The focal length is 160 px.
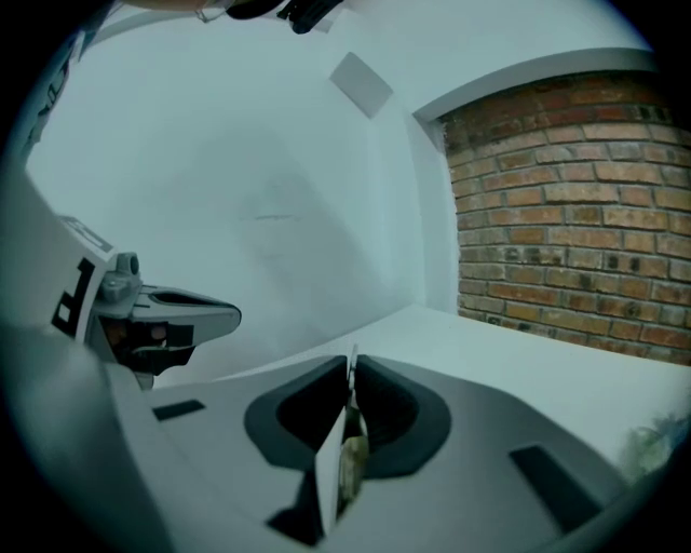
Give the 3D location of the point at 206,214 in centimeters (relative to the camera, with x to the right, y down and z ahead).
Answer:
(-32.3, -13.9, 29.0)

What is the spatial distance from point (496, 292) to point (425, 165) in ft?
1.600

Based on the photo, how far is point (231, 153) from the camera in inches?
11.73

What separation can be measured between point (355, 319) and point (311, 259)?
0.241 metres

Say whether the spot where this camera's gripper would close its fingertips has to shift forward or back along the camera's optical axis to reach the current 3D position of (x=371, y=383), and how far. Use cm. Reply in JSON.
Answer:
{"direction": "back", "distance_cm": 2.6}

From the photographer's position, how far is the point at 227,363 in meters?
0.327

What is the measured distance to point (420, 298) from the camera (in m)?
0.490

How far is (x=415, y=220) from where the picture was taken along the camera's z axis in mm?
457

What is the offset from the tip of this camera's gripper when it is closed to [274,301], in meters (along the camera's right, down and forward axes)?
(-0.179, 0.015, 0.283)

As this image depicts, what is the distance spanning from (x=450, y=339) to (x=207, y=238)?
585 mm

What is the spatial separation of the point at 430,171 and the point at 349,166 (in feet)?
0.887

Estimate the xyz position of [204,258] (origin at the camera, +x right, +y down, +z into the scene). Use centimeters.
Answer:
(-32.4, -3.7, 29.7)

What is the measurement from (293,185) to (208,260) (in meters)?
0.282

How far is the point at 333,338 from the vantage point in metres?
0.485

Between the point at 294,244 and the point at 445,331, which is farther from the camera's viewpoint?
the point at 294,244

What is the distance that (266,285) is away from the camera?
1.235 feet

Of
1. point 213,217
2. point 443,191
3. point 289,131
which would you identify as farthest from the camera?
point 443,191

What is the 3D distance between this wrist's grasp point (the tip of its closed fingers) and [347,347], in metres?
0.263

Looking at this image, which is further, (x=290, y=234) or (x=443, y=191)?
(x=443, y=191)

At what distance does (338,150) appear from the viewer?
17.60 inches

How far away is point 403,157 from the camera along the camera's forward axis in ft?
1.425

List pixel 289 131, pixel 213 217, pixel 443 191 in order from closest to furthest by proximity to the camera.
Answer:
pixel 213 217 → pixel 289 131 → pixel 443 191

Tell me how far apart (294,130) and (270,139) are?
8.2 centimetres

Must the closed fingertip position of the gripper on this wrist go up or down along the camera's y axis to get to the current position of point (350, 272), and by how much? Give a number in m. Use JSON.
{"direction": "up", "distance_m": 0.061}

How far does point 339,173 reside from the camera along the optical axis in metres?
0.457

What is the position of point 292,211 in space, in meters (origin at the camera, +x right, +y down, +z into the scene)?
(-0.147, -0.167, 0.397)
